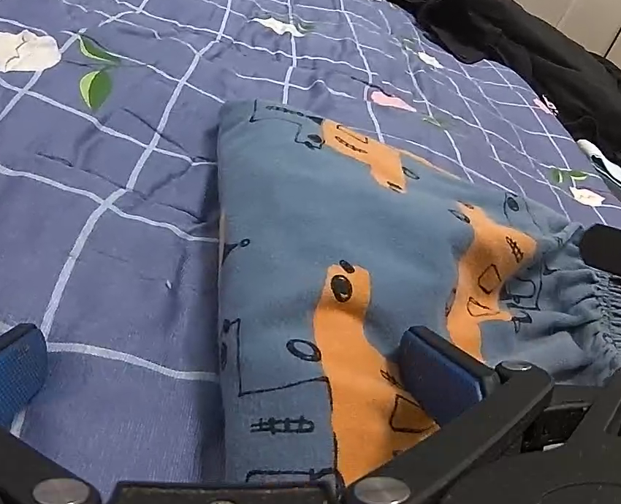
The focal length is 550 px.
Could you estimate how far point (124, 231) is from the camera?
0.617 ft

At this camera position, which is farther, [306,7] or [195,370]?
[306,7]

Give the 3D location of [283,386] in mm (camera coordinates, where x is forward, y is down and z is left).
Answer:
(148, 37, 7)

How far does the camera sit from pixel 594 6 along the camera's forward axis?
1.751 m

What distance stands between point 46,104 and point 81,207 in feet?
0.230

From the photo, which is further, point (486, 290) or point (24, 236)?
point (486, 290)

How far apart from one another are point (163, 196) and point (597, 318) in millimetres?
197

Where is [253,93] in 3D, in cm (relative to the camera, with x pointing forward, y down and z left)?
(34.1, -10.2, 3.6)

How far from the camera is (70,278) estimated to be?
161mm

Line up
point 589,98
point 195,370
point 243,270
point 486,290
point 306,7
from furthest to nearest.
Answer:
1. point 589,98
2. point 306,7
3. point 486,290
4. point 243,270
5. point 195,370

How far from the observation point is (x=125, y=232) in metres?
0.188

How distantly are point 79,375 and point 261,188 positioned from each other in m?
0.099

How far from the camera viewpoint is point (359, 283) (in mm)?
177

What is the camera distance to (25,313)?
0.144 metres

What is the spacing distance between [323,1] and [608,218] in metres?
0.406

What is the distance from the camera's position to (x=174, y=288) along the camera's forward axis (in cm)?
17.8

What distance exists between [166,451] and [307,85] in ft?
1.015

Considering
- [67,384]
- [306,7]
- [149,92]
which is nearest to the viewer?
[67,384]

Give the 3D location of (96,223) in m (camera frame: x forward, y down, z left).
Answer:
(0.185, -0.010, 0.076)

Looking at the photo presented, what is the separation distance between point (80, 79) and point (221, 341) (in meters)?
0.164

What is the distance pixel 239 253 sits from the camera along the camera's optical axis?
18.2cm

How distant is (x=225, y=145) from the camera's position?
0.233 metres

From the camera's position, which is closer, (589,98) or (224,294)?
(224,294)
